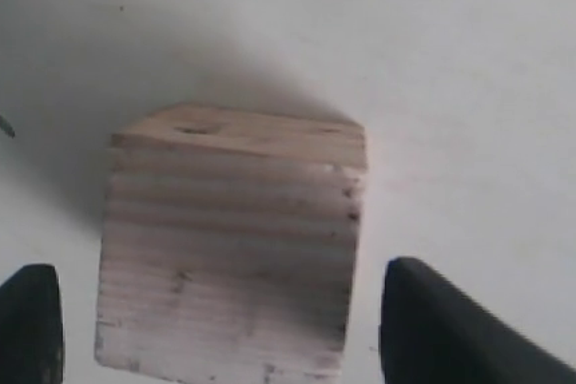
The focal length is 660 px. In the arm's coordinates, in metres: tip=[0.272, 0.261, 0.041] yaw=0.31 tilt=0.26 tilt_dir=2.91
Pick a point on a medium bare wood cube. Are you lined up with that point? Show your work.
Medium bare wood cube: at (229, 260)
Going straight down, the gripper lands at: (229, 290)
Offset right in the picture ≈ 0.000 m
Offset up in the picture ≈ 0.005 m
Picture right, in the arm's axes = (cos(yaw), sin(yaw)) = (cos(0.31), sin(0.31)) = (0.952, 0.305)
Picture up, in the arm's axes = (-sin(yaw), cos(yaw)) = (-0.305, 0.952)
Move = offset right * picture right + offset up * picture up = 0.000 * (0.952, 0.305) + 0.005 * (-0.305, 0.952) = (-0.002, 0.005) m
Target = tip + move = (0.272, 0.261) + (-0.002, 0.005) = (0.270, 0.266) m
Length of the move = sqrt((-0.002)^2 + 0.005^2) = 0.005 m
Lined up (within 0.02 m)? 0.005 < 0.02, so yes
